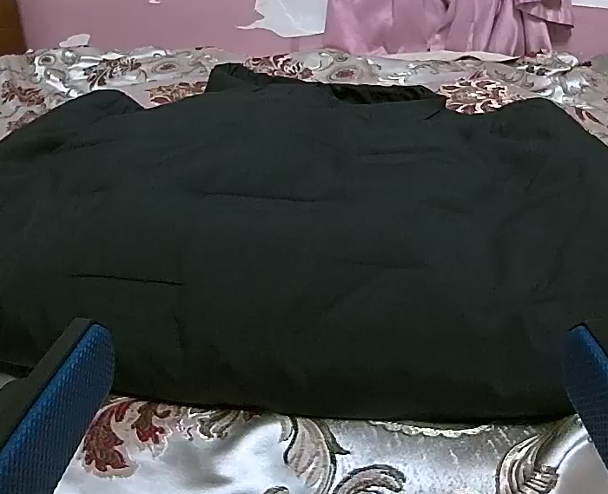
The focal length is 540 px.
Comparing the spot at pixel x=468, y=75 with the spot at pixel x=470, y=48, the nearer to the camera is the spot at pixel x=468, y=75.
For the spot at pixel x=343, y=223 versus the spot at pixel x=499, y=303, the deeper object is the spot at pixel x=343, y=223.
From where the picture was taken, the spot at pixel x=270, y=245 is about 0.267 m away.
